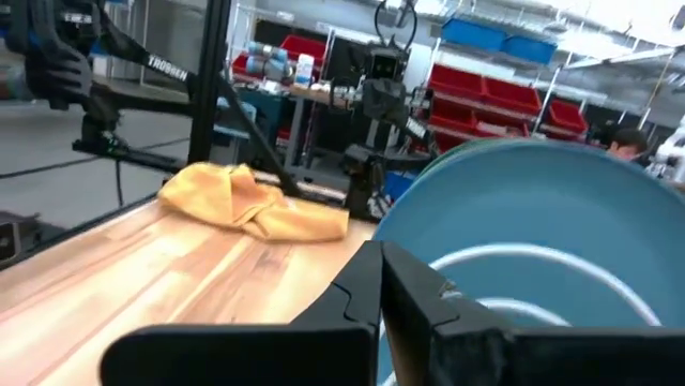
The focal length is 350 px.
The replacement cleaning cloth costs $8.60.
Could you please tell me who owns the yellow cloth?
Sorry, the photo can't show that.
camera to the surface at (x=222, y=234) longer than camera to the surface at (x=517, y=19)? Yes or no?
No.
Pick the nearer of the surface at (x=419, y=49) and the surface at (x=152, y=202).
surface at (x=152, y=202)
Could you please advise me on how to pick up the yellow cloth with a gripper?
Pinch a raised fold and lift gently.
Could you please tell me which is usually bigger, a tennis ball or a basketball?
A basketball is bigger.
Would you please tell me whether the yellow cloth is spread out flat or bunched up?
The yellow cloth is loosely bunched up on the table.
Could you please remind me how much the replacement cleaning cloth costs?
The replacement cleaning cloth costs $8.60.
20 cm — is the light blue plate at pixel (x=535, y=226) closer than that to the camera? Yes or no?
No.
